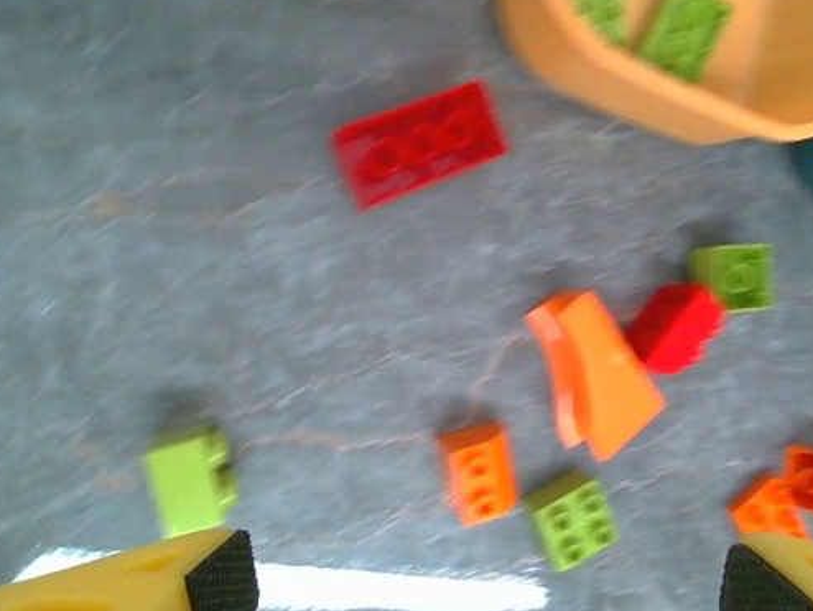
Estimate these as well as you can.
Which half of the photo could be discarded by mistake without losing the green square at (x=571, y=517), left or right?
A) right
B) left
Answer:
B
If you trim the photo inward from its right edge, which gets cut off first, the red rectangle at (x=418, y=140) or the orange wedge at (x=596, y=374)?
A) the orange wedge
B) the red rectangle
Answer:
A
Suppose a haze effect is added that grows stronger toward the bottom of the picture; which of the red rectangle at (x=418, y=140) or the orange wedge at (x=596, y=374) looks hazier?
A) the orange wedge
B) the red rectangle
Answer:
A
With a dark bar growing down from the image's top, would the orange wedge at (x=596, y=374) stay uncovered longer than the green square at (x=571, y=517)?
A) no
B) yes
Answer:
A
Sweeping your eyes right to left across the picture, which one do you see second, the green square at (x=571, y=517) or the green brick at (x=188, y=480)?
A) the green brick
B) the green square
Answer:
A
